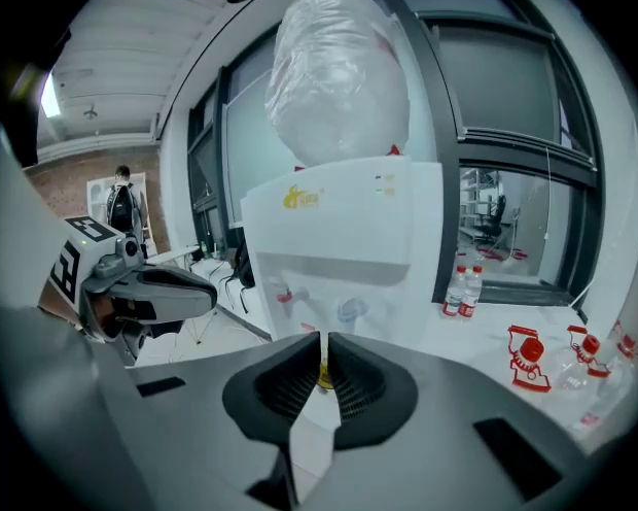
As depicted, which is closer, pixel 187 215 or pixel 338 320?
pixel 338 320

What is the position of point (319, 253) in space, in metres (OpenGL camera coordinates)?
(0.001, 0.002, -0.205)

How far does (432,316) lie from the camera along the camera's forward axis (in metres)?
0.566

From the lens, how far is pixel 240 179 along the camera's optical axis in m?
1.317

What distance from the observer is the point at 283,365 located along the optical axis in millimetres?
69

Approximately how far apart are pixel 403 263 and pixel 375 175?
9.7cm

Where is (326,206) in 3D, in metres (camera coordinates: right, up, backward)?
(0.009, 0.058, -0.180)

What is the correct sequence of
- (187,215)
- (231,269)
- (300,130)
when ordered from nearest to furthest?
(300,130), (231,269), (187,215)

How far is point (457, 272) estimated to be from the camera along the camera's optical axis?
0.472 metres

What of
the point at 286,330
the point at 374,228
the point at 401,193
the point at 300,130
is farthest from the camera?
the point at 286,330

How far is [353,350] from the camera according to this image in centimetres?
7.8

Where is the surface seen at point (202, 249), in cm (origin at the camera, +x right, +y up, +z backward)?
(-174.1, 8.1, -201.5)

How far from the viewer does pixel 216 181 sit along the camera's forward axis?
4.537ft

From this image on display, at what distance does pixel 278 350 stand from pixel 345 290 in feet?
0.587

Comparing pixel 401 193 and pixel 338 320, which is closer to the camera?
pixel 401 193

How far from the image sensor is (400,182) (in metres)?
0.134

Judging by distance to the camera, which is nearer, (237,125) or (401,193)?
(401,193)

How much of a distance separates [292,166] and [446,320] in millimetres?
1232

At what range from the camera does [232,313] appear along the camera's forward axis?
4.674 feet

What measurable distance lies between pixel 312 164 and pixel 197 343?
5.386 feet

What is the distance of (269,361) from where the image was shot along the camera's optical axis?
0.067 m

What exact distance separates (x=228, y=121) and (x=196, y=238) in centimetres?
173.7

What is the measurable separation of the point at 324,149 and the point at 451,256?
699mm
